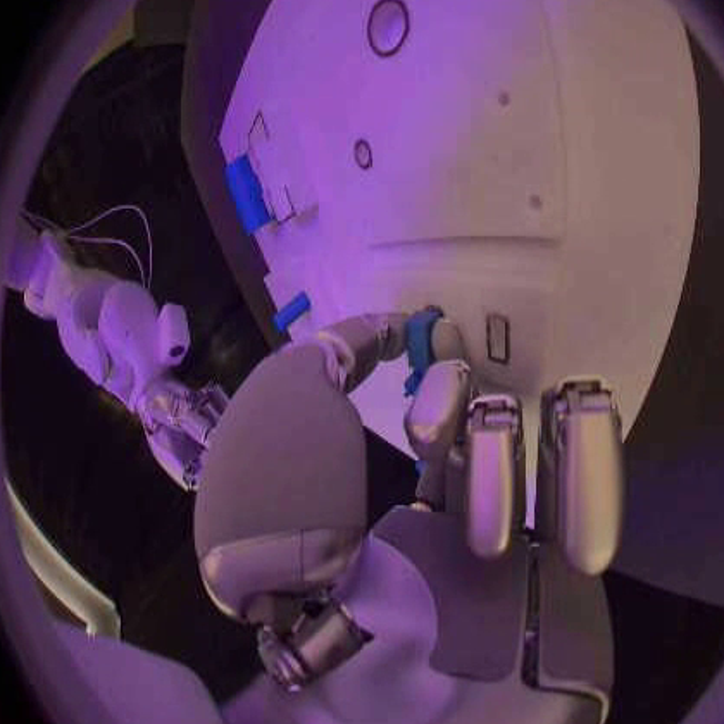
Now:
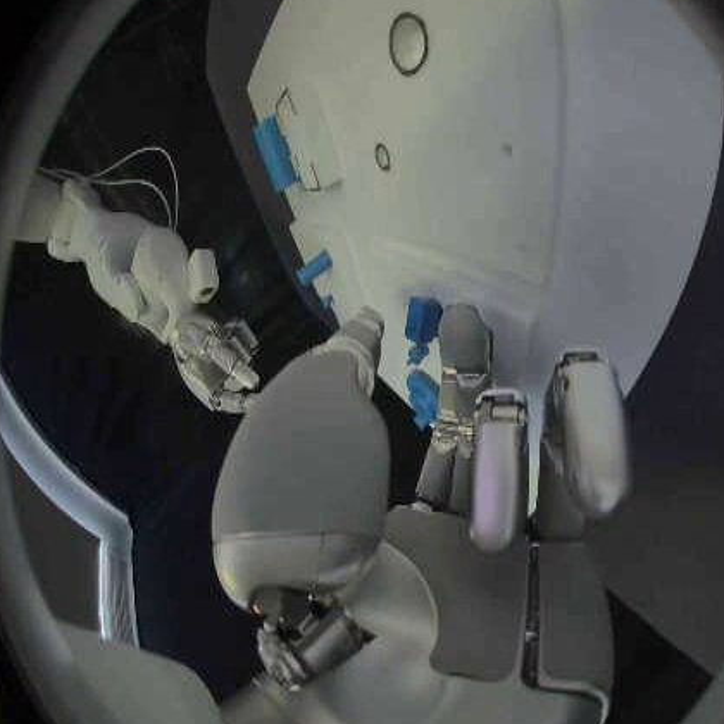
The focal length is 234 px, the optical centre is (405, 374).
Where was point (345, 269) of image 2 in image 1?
[324, 307]
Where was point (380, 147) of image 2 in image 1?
[360, 144]
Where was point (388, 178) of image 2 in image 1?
[370, 175]
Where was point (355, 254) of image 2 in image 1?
[335, 285]
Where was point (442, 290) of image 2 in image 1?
[439, 292]
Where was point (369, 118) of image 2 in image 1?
[347, 116]
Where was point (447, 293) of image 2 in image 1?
[446, 293]
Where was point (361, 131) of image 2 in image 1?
[337, 136]
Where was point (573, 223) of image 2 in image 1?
[581, 159]
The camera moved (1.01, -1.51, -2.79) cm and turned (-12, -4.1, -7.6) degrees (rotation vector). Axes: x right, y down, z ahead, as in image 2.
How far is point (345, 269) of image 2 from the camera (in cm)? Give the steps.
In image 1: (324, 307)
Lens distortion: too large to triangulate
Depth ≈ 22.0 cm
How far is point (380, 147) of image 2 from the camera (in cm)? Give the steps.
In image 1: (360, 144)
Lens distortion: too large to triangulate
Depth ≈ 10.2 cm
